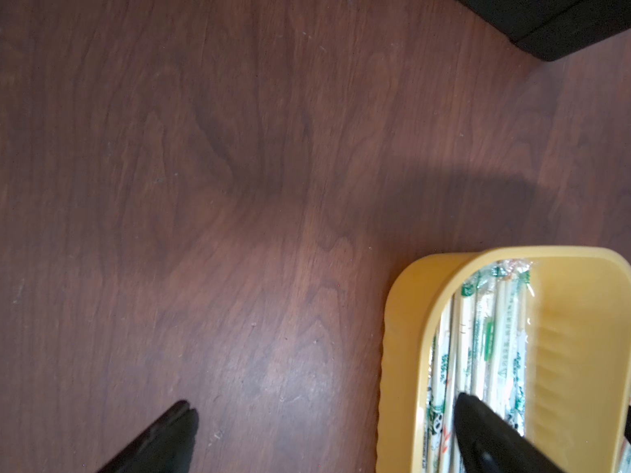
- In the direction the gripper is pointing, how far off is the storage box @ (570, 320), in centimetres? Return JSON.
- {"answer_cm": 10.0}
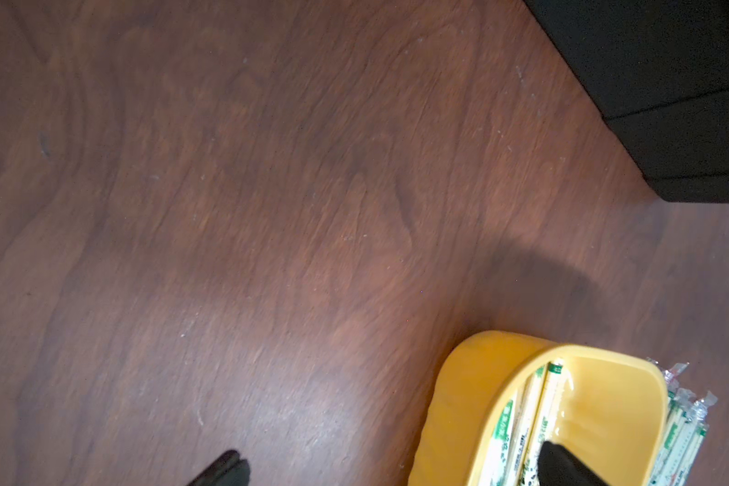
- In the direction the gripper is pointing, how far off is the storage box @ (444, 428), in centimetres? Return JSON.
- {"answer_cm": 6.0}
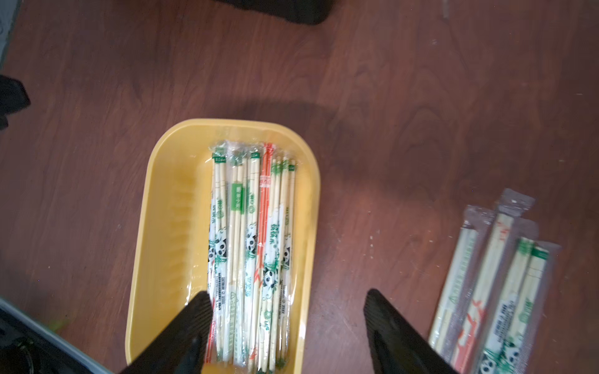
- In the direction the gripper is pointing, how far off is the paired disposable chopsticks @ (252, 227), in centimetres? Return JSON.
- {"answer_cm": 11.4}
